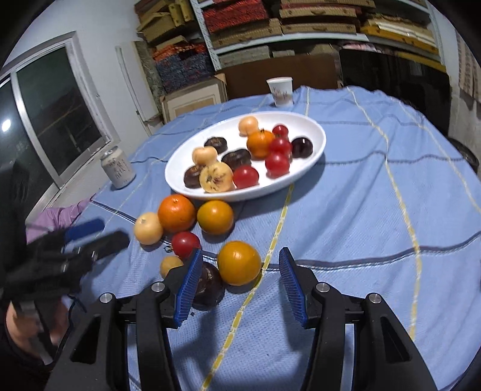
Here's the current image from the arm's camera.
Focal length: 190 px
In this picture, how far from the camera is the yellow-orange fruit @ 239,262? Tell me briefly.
The yellow-orange fruit @ 239,262 sits 13.8 centimetres from the camera.
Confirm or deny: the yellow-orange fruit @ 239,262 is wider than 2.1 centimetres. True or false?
true
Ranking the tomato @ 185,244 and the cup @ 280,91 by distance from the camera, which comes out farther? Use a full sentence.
Of the tomato @ 185,244 and the cup @ 280,91, the more distant from the viewpoint is the cup.
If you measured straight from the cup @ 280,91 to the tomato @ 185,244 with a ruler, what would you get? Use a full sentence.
Measured point to point, the cup @ 280,91 and the tomato @ 185,244 are 46.6 centimetres apart.
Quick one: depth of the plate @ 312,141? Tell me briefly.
The camera is separated from the plate @ 312,141 by 25.6 centimetres.
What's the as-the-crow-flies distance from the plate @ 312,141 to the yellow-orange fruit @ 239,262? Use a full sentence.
The distance of the plate @ 312,141 from the yellow-orange fruit @ 239,262 is about 21.4 centimetres.
